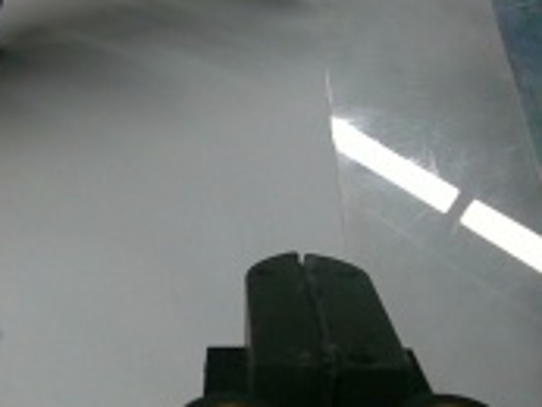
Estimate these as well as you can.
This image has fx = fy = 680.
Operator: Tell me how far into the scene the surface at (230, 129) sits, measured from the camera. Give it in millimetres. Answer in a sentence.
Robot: The distance from the camera to the surface at (230, 129) is 247 millimetres.
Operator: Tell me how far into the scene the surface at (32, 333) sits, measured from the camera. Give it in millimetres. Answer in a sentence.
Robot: The distance from the camera to the surface at (32, 333) is 193 millimetres.
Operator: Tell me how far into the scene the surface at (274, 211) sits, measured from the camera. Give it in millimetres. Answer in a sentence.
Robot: The distance from the camera to the surface at (274, 211) is 218 millimetres.
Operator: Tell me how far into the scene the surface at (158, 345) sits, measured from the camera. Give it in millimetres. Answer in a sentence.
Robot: The distance from the camera to the surface at (158, 345) is 186 millimetres.
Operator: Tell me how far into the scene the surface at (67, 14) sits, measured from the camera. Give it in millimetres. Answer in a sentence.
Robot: The distance from the camera to the surface at (67, 14) is 315 millimetres.
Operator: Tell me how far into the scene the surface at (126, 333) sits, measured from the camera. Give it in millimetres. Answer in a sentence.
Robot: The distance from the camera to the surface at (126, 333) is 190 millimetres.
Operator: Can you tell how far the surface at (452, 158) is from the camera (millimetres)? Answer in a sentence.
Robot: The depth of the surface at (452, 158) is 229 millimetres.
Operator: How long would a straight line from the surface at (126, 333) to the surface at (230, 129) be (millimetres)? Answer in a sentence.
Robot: The Euclidean distance from the surface at (126, 333) to the surface at (230, 129) measures 89 millimetres.
